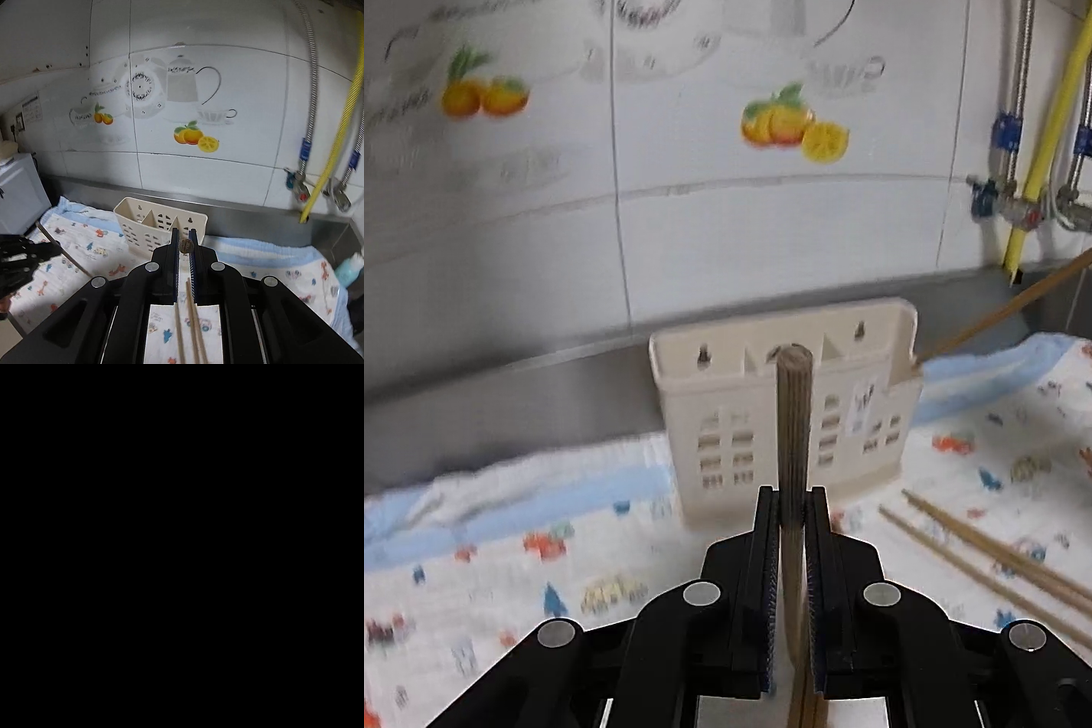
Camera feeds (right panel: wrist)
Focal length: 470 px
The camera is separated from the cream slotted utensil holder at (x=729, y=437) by 30.1 centimeters.
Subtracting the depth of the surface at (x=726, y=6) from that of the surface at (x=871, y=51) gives 5.0 centimeters.
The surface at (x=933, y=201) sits 43.6 centimeters from the camera.
